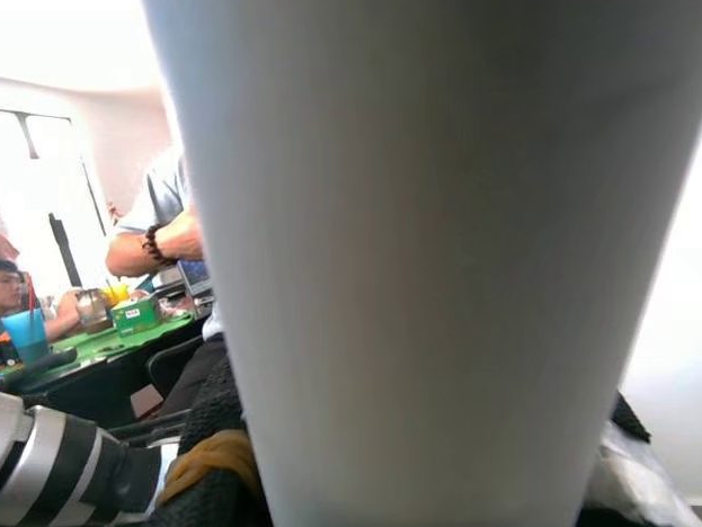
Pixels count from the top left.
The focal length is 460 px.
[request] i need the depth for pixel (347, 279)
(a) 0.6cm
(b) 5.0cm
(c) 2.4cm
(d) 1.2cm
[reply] (b)
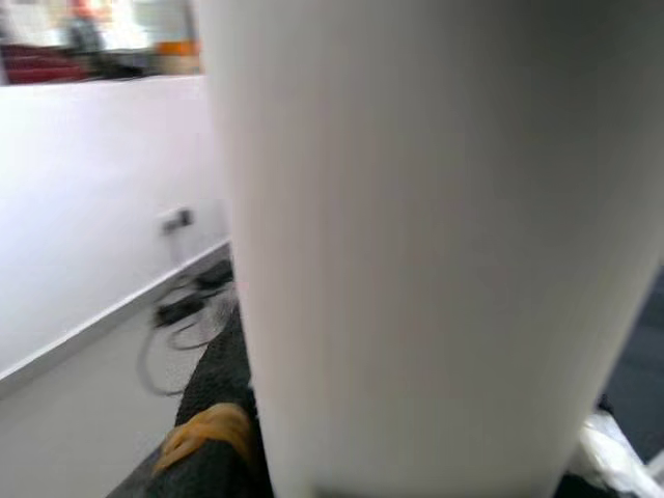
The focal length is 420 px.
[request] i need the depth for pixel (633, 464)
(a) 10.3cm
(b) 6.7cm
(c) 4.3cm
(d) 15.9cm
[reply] (b)
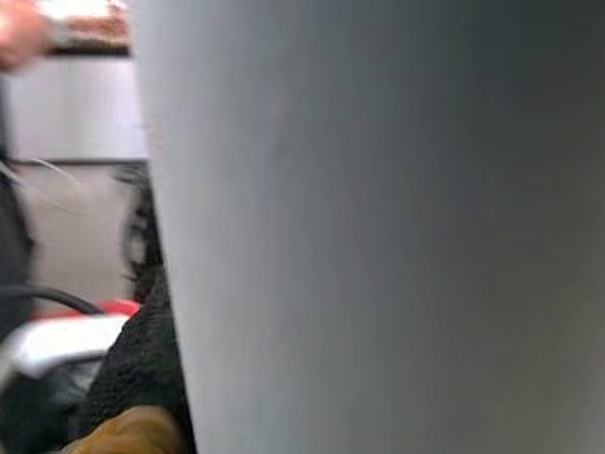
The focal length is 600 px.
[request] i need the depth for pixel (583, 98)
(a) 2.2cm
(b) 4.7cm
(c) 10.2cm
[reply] (b)
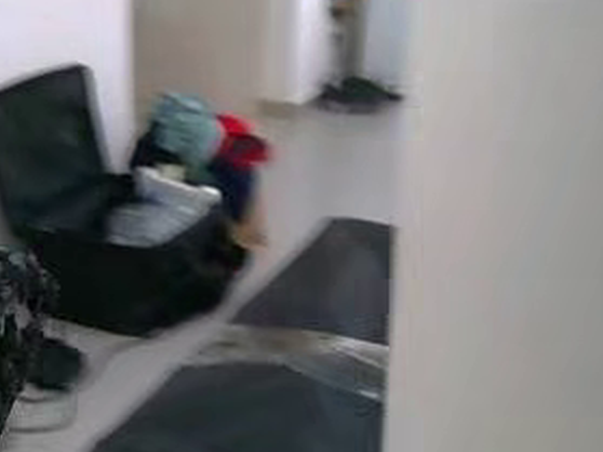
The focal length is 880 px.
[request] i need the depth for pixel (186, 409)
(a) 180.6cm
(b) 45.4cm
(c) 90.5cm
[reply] (b)
